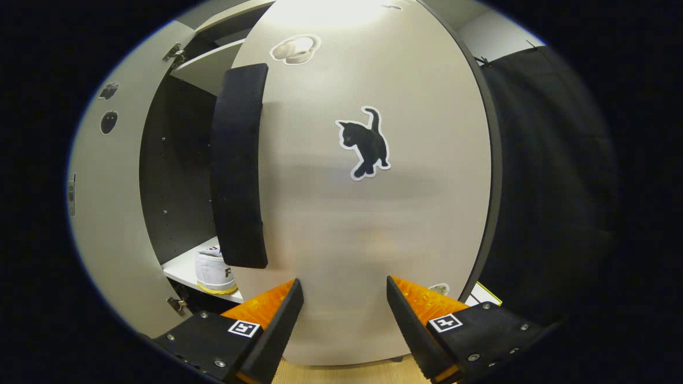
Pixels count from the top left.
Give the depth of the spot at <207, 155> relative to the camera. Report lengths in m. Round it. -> around 0.40 metres
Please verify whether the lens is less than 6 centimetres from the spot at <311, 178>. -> no
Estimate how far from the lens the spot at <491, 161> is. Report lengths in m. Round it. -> around 0.14 metres
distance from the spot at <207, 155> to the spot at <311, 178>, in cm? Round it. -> around 45 centimetres
